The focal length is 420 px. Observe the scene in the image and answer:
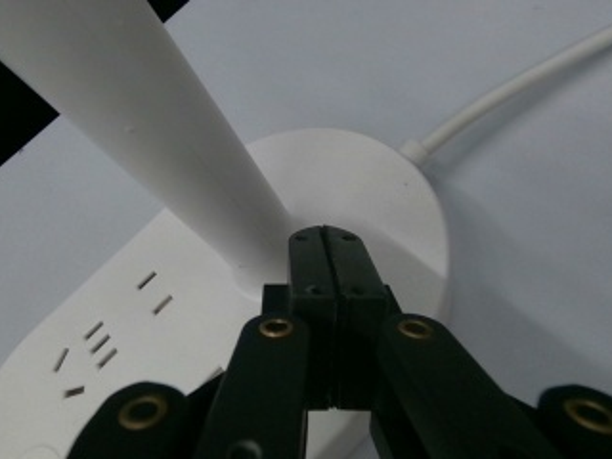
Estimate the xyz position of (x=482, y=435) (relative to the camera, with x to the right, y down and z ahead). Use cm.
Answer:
(2.0, 2.3, 4.8)

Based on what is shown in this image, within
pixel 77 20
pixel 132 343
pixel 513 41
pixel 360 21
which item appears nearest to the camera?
pixel 77 20

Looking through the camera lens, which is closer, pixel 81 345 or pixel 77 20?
pixel 77 20

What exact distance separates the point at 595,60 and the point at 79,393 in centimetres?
21.9

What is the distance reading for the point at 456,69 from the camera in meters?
0.184

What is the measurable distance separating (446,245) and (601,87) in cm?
10.0

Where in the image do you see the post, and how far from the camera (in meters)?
[161, 123], 0.069 meters

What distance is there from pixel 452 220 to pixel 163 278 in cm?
10.3

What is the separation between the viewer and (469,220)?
148mm

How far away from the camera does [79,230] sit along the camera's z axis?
212mm

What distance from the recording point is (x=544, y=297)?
129mm

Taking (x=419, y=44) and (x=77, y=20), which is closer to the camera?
(x=77, y=20)

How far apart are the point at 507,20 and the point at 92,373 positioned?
218 millimetres

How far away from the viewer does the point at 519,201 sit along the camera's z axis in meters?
0.146

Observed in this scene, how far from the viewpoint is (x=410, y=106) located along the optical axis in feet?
0.598

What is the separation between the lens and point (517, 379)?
12.1 centimetres

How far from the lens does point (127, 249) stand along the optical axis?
0.150 metres

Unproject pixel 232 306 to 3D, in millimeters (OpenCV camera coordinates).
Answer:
(-22, 23, 125)
